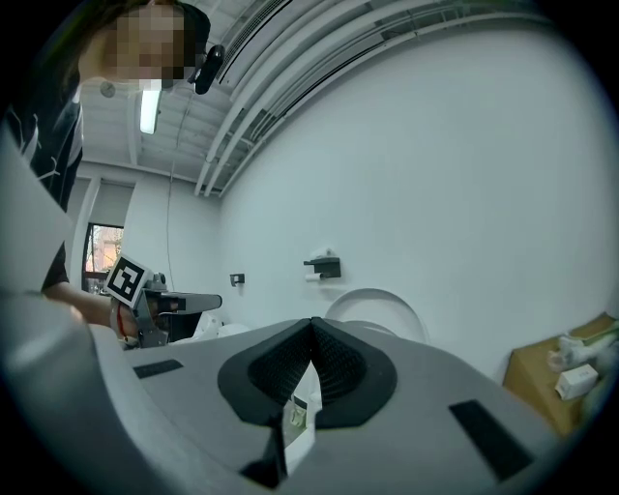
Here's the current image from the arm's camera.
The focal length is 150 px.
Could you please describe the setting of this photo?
It is an indoor room with plain pale walls and exposed pipes along the ceiling.
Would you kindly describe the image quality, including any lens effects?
The image has strong fisheye distortion with dark corners, and the person's face is pixelated.
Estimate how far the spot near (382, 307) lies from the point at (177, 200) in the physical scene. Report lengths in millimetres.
I get 2914 mm.
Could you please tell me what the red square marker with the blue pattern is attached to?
The marker is actually black and white; it's on a hand-held gripper device.
